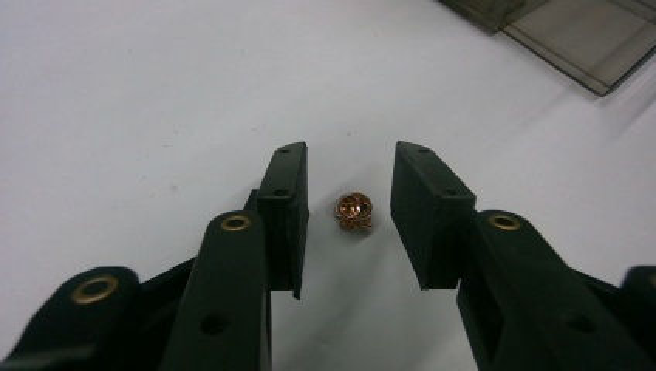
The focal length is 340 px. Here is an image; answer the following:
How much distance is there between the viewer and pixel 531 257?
6.2 centimetres

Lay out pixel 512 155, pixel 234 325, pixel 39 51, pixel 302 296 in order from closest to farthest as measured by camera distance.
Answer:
pixel 234 325
pixel 302 296
pixel 512 155
pixel 39 51

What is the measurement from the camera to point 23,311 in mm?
95

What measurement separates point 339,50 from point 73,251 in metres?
0.13

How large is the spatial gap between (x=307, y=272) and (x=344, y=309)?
0.051ft

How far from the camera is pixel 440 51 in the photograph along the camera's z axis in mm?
156

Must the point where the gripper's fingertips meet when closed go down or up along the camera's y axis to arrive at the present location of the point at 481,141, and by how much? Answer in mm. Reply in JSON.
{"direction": "up", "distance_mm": 24}

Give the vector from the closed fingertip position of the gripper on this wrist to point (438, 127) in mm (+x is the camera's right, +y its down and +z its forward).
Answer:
(34, -29, 21)

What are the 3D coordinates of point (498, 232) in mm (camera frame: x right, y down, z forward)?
(35, 10, 69)

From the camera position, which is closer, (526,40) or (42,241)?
(42,241)

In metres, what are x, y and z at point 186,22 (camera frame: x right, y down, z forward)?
(-0.068, -0.079, 0.163)

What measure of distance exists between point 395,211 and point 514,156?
2.20 inches

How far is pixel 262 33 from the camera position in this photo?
0.16 meters

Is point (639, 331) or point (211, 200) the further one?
point (211, 200)

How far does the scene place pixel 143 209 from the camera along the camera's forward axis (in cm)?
11.2

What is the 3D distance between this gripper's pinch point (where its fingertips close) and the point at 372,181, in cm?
1.2

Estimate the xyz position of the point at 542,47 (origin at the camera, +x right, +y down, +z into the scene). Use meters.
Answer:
(0.100, -0.064, 0.153)

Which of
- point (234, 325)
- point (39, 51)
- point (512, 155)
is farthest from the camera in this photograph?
point (39, 51)

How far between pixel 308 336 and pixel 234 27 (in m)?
0.14

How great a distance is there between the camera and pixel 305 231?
0.335 feet

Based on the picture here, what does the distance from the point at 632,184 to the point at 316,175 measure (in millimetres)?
116

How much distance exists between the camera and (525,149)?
0.13 m

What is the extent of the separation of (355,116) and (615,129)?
10.6 centimetres

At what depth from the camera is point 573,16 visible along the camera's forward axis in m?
0.17

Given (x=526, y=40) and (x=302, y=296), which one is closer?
(x=302, y=296)

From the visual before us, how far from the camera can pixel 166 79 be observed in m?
0.14

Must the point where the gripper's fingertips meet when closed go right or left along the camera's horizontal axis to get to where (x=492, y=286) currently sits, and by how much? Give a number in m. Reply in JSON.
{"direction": "right", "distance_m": 0.020}
